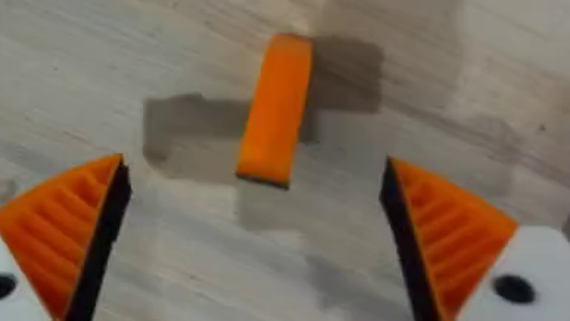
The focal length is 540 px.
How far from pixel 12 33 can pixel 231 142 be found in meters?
0.129

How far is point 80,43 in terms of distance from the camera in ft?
0.887

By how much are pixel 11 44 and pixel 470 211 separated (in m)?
0.237

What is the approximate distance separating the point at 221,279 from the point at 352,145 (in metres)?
0.110

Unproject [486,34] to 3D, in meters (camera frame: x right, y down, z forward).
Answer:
(0.095, -0.060, 0.262)

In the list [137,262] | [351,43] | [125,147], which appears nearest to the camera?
[351,43]

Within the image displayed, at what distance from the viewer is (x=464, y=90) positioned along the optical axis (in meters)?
0.272

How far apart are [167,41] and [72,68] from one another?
0.054 metres

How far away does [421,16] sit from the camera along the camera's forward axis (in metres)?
0.260

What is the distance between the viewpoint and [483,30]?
261 millimetres

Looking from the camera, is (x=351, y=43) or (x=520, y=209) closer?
(x=351, y=43)

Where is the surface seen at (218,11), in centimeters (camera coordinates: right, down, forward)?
(-3.3, -7.4, 26.2)

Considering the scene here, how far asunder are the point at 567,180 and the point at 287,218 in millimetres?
144

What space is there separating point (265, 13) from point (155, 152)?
9.5 centimetres

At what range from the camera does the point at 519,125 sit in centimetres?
27.6

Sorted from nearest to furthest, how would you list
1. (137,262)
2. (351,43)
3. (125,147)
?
1. (351,43)
2. (125,147)
3. (137,262)

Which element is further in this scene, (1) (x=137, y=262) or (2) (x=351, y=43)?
(1) (x=137, y=262)

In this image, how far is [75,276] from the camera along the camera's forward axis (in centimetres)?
15.0

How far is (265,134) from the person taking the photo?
20.3 centimetres

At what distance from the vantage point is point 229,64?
0.271 metres

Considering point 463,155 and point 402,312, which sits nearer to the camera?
point 463,155

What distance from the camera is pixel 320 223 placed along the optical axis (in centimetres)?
30.0

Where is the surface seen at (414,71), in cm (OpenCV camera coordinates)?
(6.3, -4.4, 26.9)
